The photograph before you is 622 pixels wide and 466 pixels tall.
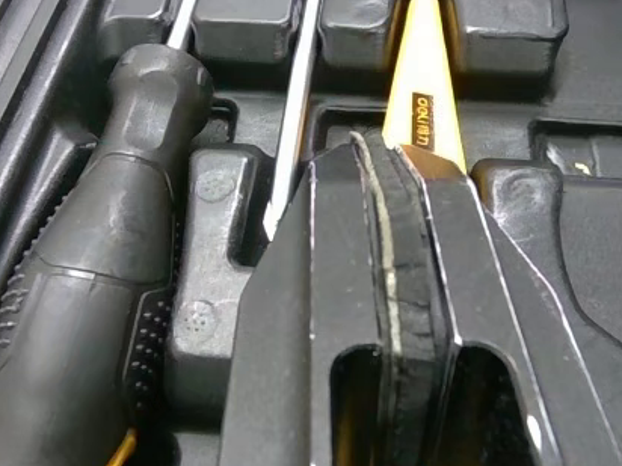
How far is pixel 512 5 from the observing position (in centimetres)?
11.5

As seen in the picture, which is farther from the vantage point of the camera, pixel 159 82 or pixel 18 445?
pixel 159 82

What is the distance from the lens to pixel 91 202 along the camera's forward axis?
0.094m

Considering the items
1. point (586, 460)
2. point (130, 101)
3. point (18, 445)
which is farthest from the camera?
point (130, 101)

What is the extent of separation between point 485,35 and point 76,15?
8.1cm

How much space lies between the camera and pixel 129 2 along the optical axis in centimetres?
12.4

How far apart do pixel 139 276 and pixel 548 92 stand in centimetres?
8.8

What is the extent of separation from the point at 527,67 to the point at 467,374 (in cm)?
7.8

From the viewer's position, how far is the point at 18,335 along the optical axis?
8.3 cm

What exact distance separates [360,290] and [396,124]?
0.049 meters

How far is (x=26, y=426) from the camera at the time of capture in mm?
77

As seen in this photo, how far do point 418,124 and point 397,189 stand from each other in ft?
0.111

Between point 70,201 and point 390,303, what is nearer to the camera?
point 390,303

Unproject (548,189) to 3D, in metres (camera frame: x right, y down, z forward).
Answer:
(0.040, -0.007, 0.098)

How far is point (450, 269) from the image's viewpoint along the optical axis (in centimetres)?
6.3

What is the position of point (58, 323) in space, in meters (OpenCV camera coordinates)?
(-0.034, 0.012, 0.083)

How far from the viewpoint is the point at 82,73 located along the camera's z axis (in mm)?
119

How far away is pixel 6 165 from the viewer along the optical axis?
0.101 meters

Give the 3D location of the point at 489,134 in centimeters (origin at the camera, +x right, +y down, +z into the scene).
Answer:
(3.6, -2.0, 11.6)

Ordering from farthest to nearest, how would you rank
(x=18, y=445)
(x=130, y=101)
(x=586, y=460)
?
(x=130, y=101), (x=18, y=445), (x=586, y=460)

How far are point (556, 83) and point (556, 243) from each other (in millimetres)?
43

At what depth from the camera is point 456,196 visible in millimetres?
70

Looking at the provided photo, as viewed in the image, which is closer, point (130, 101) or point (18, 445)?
point (18, 445)
